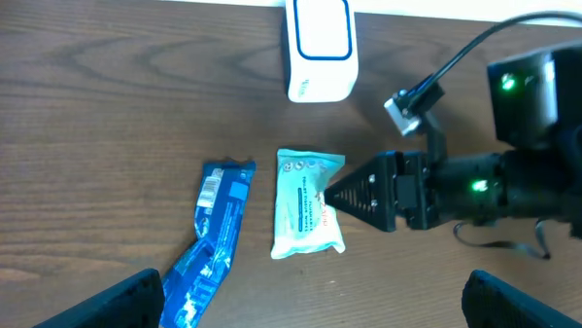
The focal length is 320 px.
required lateral move for the blue packet at 193,280: Left.
the teal packet at 307,233 ahead of fingertips along the tool axis: 20.9 centimeters.
the blue packet at 193,280 range from camera: 30.5 centimeters.
